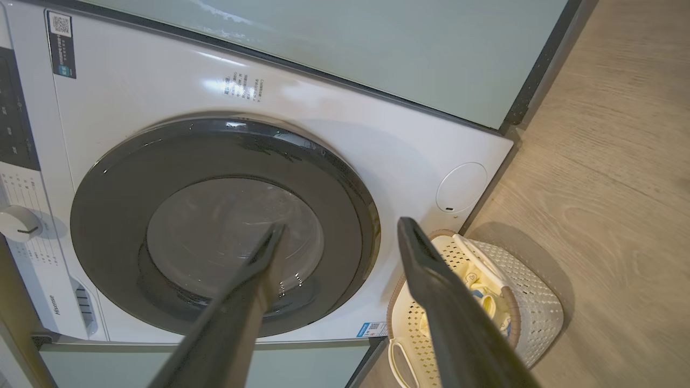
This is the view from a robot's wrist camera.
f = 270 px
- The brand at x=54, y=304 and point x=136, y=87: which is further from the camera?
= brand at x=54, y=304
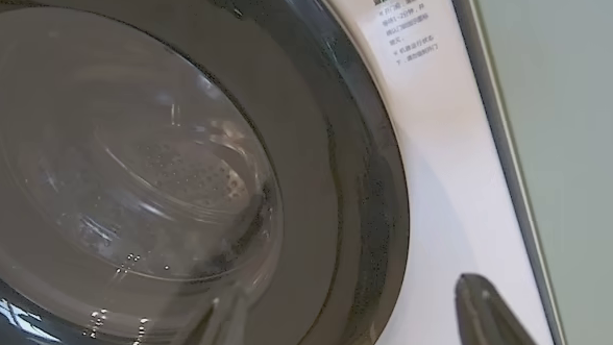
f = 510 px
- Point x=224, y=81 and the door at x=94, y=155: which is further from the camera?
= door at x=94, y=155
